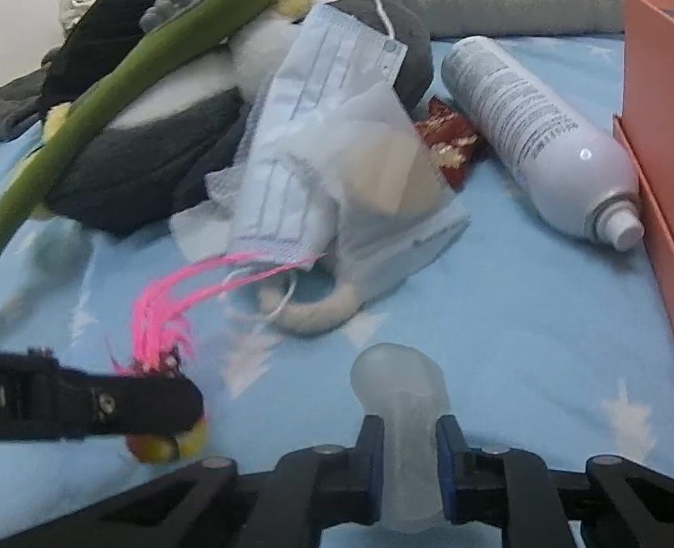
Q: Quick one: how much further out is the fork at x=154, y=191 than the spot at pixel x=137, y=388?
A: Fork not visible
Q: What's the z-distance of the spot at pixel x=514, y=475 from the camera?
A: 8.1 cm
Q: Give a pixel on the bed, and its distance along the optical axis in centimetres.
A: x=536, y=320, 21.6 cm
